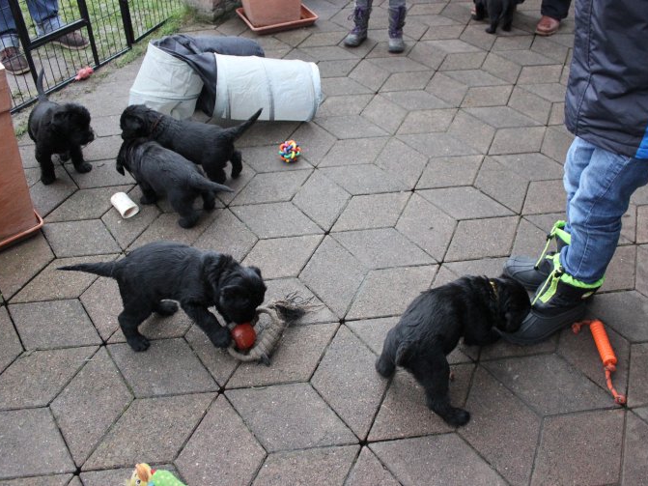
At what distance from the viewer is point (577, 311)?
3.04 metres

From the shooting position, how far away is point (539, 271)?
325 cm

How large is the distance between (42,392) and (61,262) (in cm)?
96

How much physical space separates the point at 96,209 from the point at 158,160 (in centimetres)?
69

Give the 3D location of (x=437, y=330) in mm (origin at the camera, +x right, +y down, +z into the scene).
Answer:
(504, 389, 2556)

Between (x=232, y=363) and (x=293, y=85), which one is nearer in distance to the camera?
(x=232, y=363)

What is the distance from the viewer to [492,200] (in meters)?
3.93

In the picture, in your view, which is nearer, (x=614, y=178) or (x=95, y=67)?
(x=614, y=178)

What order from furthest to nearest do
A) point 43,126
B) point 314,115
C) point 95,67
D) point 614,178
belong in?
point 95,67
point 314,115
point 43,126
point 614,178

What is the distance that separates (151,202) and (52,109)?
35.0 inches

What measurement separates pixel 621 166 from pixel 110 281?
8.98 ft

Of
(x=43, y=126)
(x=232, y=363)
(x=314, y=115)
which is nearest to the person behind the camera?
(x=232, y=363)

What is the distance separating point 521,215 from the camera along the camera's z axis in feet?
12.5

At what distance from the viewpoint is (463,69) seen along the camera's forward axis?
540 centimetres

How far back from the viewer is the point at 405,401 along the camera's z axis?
2.80 m

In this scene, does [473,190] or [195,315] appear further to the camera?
[473,190]

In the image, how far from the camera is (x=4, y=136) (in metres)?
3.31

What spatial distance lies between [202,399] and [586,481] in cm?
178

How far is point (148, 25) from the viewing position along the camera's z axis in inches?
244

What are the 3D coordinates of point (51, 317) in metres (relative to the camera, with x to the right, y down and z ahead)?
(-1.52, 0.42, 3.21)

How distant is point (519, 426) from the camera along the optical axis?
270 cm

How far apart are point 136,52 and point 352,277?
3718 millimetres

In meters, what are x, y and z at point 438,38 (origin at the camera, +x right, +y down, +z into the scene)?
(1.18, -2.09, 5.91)
